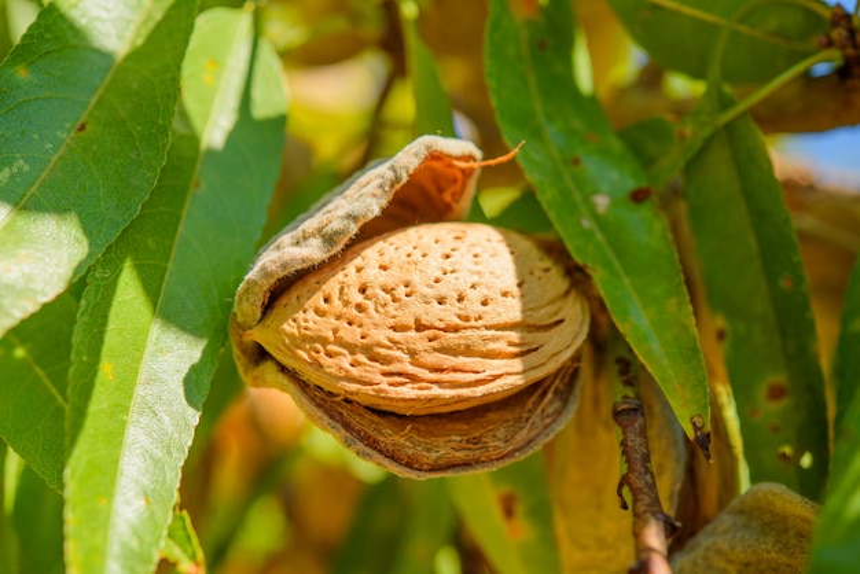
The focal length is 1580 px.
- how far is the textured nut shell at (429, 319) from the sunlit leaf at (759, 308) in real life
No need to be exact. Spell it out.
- Five centimetres.
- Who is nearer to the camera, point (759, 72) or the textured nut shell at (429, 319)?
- The textured nut shell at (429, 319).
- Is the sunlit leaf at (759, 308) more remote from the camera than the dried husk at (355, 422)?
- Yes.
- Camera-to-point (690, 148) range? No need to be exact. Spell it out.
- Eighteen centimetres.
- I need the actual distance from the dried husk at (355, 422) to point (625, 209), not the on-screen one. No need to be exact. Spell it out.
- Four centimetres.
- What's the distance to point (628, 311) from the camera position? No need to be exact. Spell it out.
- Sixteen centimetres.
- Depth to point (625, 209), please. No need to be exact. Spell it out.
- Seventeen centimetres.
